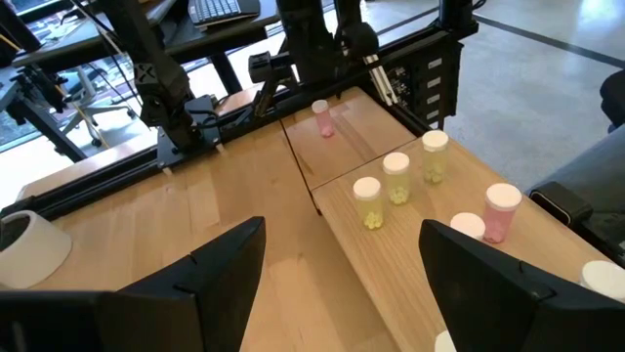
[request] If I exchange the positions of the white cap at (x=367, y=186) and the pink bottle at (x=504, y=197), which way does the white cap at (x=367, y=186) travel in this photo, right or left?
[reply] right
[request] Does nudging the white cap at (x=367, y=186) on its right side, as the camera sees it, move it farther or closer, relative to the pink bottle at (x=504, y=197)?
[reply] farther
